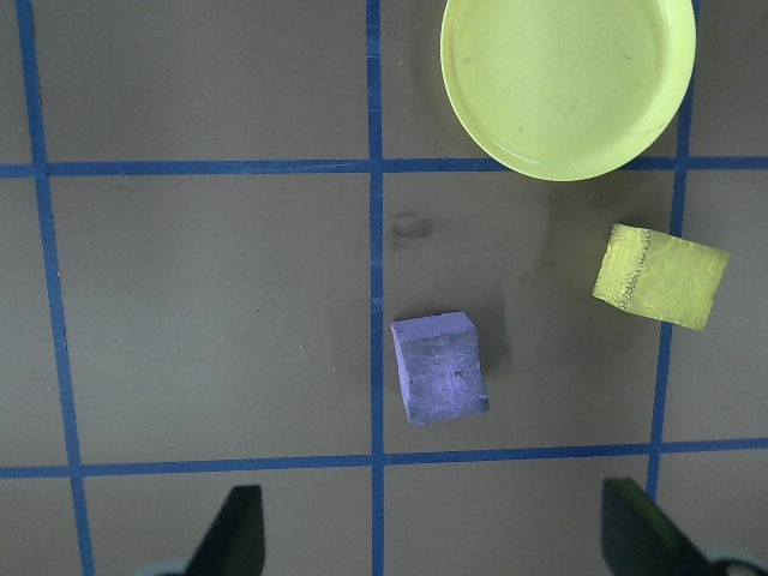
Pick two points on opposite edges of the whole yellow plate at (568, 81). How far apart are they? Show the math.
Actual size ~ 17.3 cm
Edges: (447, 90), (685, 90)
Apparent size = 685 - 447 = 238 px
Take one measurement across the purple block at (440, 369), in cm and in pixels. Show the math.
Actual size ~ 7.8 cm
Edges: (432, 316), (448, 420)
Apparent size = sqrt((448 - 432)**2 + (420 - 316)**2) = 105 px
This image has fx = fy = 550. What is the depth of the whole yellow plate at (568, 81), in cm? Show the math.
Depth = focal length * actual size / apparent size = 550 * 17.3 / 238 = 40.0 cm
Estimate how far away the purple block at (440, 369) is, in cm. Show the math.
Depth = focal length * actual size / apparent size = 550 * 7.8 / 105 = 40.9 cm
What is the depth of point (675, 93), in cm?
40.1
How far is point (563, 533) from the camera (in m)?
0.48
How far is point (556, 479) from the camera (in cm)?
47.1
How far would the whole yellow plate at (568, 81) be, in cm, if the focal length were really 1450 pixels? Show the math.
Depth = focal length * actual size / apparent size = 1450 * 17.3 / 238 = 105.4 cm
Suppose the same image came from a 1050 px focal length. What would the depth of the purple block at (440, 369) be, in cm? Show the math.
Depth = focal length * actual size / apparent size = 1050 * 7.8 / 105 = 78.0 cm
